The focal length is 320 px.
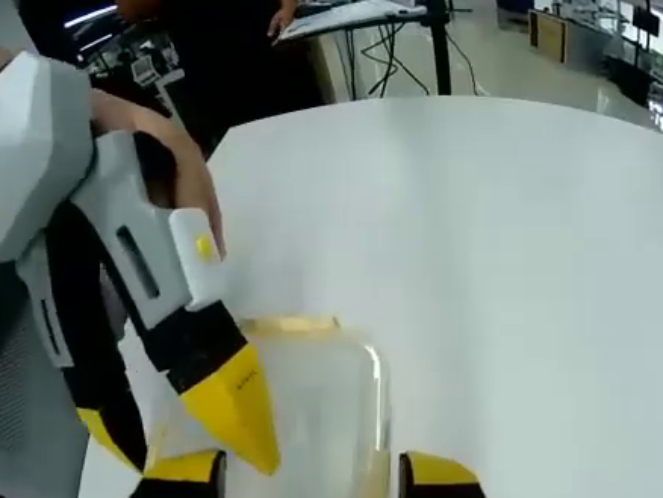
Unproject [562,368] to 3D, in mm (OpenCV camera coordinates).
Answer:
(169, 77, 172)

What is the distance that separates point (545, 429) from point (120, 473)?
32.5 cm

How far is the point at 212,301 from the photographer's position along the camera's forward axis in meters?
0.093

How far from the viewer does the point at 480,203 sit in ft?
0.959

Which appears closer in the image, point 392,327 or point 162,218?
point 162,218

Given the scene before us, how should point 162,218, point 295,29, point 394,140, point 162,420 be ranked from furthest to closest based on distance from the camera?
1. point 295,29
2. point 394,140
3. point 162,420
4. point 162,218

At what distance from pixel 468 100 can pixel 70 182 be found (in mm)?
551

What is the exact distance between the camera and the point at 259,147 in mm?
455

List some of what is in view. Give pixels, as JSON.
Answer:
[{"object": "person", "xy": [215, 3]}, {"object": "stand", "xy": [351, 11]}]

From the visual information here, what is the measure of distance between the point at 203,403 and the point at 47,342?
0.093 meters

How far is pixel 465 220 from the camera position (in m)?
0.280

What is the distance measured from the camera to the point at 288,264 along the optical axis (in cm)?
28.2

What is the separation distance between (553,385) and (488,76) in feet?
11.000

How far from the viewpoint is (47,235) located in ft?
0.307

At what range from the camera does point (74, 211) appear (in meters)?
0.089

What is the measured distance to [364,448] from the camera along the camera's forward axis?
0.168 m

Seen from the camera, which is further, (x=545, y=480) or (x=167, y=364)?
(x=545, y=480)

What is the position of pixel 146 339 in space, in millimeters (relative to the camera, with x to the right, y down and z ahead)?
(-59, 27, 86)
